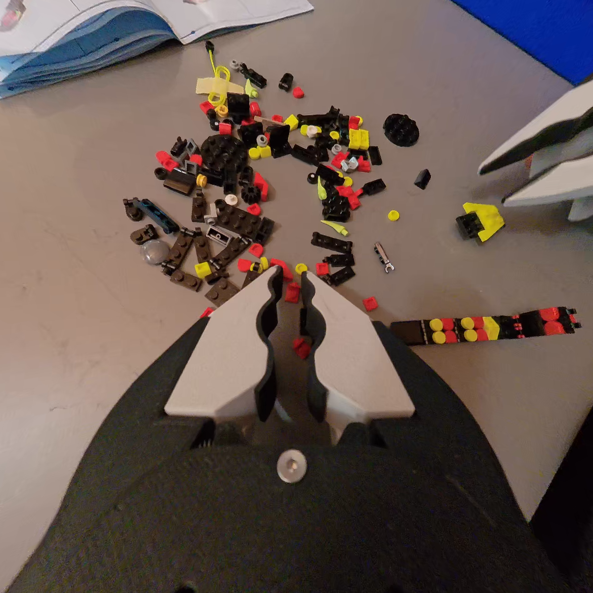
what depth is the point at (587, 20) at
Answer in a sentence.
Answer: The point at (587, 20) lies at roughly 24.4 centimeters from the camera.
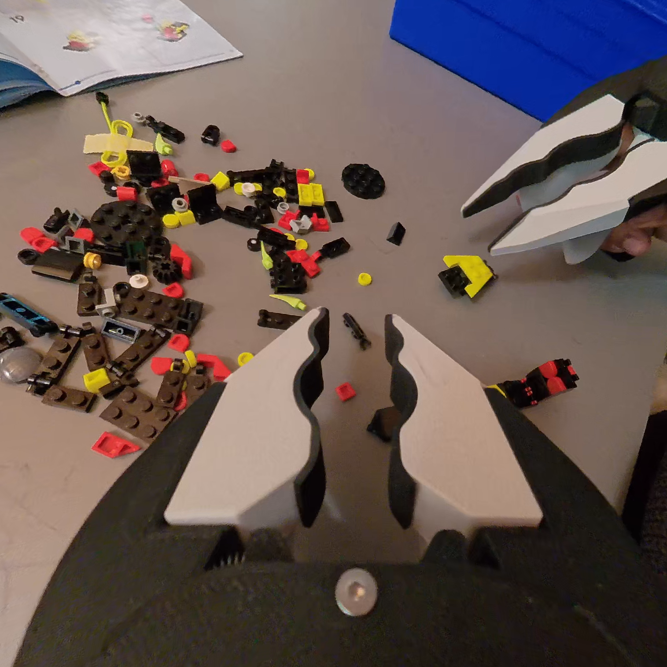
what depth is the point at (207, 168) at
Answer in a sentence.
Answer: The point at (207, 168) lies at roughly 23.5 centimeters from the camera.
